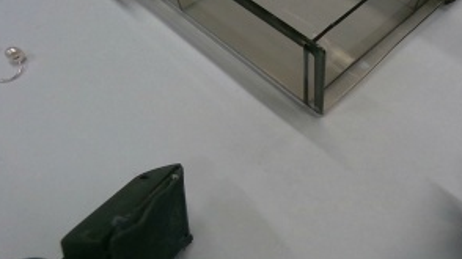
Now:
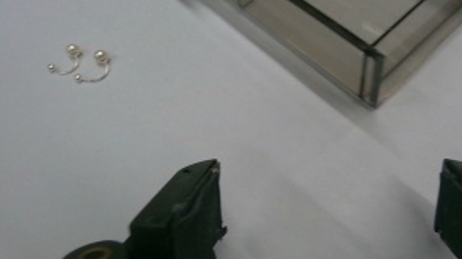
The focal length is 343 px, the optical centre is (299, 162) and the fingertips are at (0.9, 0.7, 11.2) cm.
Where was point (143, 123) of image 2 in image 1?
[59, 129]
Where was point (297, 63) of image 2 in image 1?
[240, 68]
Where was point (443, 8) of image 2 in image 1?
[393, 17]
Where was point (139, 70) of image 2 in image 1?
[59, 71]
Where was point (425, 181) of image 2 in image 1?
[376, 194]
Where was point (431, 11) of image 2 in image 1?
[379, 18]
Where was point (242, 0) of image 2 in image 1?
[183, 2]
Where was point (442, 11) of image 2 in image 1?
[391, 20]
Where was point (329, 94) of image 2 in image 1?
[273, 101]
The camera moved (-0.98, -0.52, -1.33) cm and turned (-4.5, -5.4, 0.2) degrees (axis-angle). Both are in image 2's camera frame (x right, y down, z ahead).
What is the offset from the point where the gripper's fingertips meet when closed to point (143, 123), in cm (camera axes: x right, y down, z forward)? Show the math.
In image 1: (59, 129)
Lens distortion: small
Without the rotation = (59, 129) rotated by (4.5, 5.4, -0.2) degrees = (102, 105)
Disparity in x = 102 - 143 = -41 px
Pixels from centre = 102 - 299 = -197 px
Depth = (focal length * move right - pixels from centre * move ahead) / disparity = (343 * (-0.98) - (-197) * (-1.33)) / (-41) = (-336.14 - 262.01) / (-41) = -598.15 / (-41) = 14.6 cm
Right of the camera = (x - centre x) * depth / focal length = (143 - 299) * 14.6 / 343 = -6.6 cm
Down from the camera = (y - centre y) * depth / focal length = (123 - 162) * 14.6 / 343 = -1.7 cm
Offset = (right, down, depth) - fingertips = (-6.6, -1.7, 14.6) - (0.9, 0.7, 11.2) = (-7.5, -2.4, 3.4) cm
If I closed now, would that point be between the fingertips? no
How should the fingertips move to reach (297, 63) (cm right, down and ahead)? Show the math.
In image 1: (240, 68)
Lens distortion: small
Without the rotation = (240, 68) rotated by (4.5, 5.4, -0.2) degrees = (271, 40)
Disparity in x = 271 - 297 = -26 px
Pixels from centre = 271 - 299 = -28 px
Depth = (focal length * move right - pixels from centre * move ahead) / disparity = (343 * (-0.98) - (-28) * (-1.33)) / (-26) = (-336.14 - 37.24) / (-26) = -373.38 / (-26) = 14.4 cm
Right of the camera = (x - centre x) * depth / focal length = (297 - 299) * 14.4 / 343 = -0.1 cm
Down from the camera = (y - centre y) * depth / focal length = (63 - 162) * 14.4 / 343 = -4.2 cm
Offset = (right, down, depth) - fingertips = (-0.1, -4.2, 14.4) - (0.9, 0.7, 11.2) = (-1.0, -4.9, 3.2) cm
If I closed now, would that point be between the fingertips? no
